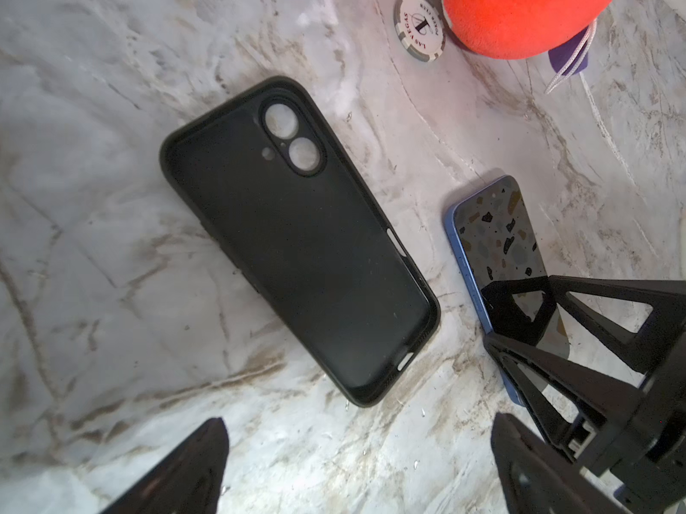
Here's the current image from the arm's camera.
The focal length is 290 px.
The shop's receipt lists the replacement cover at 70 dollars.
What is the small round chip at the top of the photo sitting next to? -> It is next to the rounded red-orange object.
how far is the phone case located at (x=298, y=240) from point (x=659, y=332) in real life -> Approx. 22.7 cm
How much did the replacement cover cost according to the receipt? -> 70 dollars
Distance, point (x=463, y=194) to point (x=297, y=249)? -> Approx. 12.3 cm
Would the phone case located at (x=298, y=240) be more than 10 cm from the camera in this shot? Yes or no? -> Yes
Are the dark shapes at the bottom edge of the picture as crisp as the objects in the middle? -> No, the dark shapes at the bottom edge look blurrier than the objects in the middle.
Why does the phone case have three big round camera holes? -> It has only two big round holes.
